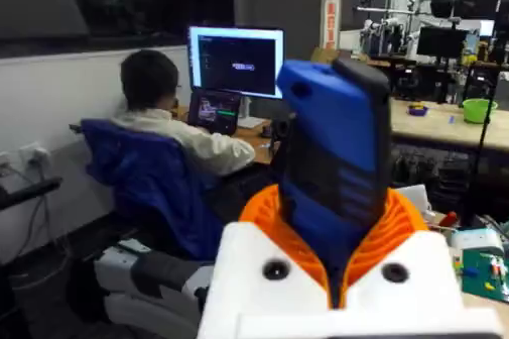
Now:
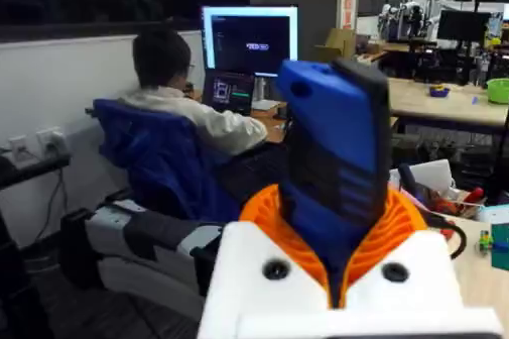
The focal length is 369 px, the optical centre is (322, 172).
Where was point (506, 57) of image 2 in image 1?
[481, 78]
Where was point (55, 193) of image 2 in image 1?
[36, 211]
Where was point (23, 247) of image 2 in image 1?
[5, 263]
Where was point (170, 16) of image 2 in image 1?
[157, 32]
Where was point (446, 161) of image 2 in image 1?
[422, 186]
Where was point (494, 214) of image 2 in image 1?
[465, 239]
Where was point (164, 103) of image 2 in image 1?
[153, 124]
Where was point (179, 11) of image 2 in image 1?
[165, 27]
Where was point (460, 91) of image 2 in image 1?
[437, 110]
